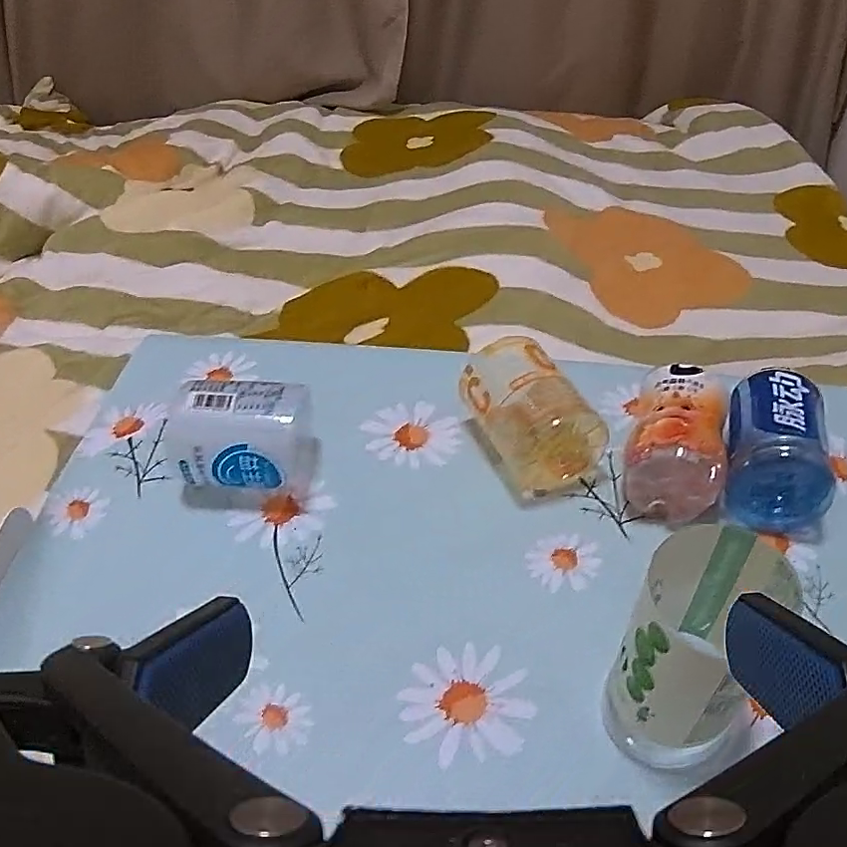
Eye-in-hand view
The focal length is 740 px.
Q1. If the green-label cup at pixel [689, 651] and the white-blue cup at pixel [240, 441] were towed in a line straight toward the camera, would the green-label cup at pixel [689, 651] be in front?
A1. yes

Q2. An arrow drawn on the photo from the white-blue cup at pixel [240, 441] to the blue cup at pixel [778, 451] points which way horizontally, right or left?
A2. right

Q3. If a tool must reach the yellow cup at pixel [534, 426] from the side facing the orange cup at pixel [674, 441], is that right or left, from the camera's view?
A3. right

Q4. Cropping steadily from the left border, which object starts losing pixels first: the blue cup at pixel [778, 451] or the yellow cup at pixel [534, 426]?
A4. the yellow cup

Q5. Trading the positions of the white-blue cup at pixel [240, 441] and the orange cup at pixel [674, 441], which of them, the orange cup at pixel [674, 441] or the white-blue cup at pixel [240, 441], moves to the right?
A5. the white-blue cup

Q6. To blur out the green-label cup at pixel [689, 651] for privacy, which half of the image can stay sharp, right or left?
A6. left

